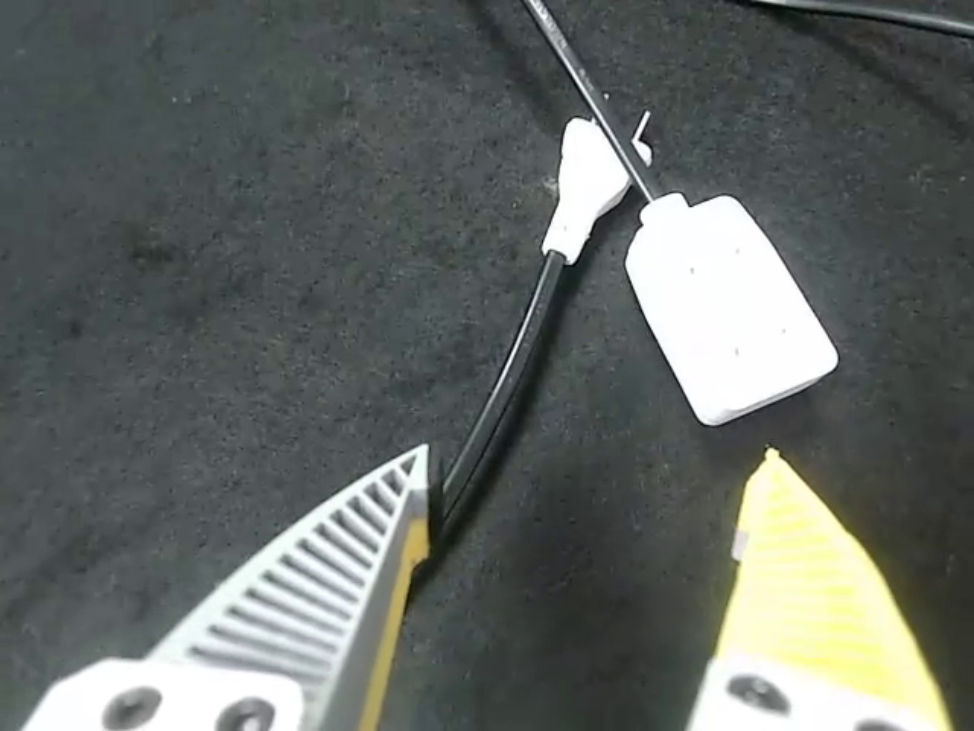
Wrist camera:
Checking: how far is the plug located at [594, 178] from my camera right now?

Somewhere near 18.1 centimeters.

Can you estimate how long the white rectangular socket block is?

5.7 centimeters.

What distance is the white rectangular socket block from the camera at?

Roughly 15.3 centimeters.

